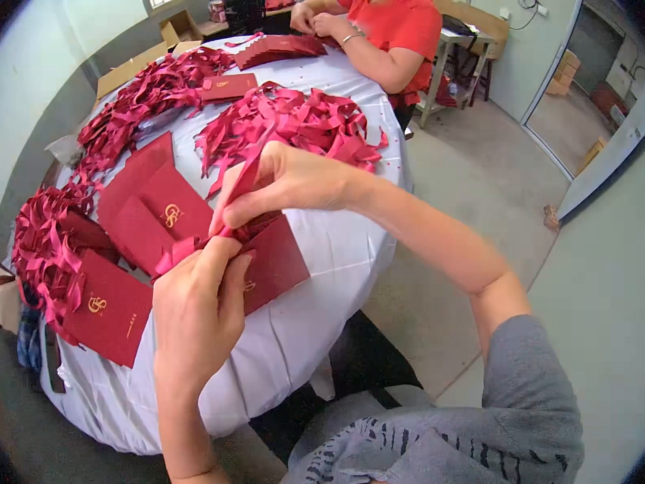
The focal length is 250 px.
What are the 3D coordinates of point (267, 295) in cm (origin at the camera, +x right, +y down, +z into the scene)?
(-6.8, 6.6, 29.8)

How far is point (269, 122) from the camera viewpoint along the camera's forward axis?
14.98 inches

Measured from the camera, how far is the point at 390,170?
15.28 inches

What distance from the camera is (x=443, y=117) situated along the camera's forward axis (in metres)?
2.262

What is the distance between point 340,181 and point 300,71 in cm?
55.5

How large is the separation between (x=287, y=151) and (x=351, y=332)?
46.4 cm

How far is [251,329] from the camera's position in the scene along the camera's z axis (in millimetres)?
288

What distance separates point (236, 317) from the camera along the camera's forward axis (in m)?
0.169

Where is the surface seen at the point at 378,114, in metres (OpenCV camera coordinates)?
(0.114, -0.263, 0.456)

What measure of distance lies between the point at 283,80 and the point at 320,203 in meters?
0.513

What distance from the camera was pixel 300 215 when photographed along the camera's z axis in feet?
1.169

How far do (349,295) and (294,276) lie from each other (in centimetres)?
7.4

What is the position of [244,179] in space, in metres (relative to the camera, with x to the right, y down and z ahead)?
(-0.054, -0.043, 0.162)

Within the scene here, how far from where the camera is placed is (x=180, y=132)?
483mm

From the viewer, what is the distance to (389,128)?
43.5 cm

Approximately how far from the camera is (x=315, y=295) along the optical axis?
1.023 ft
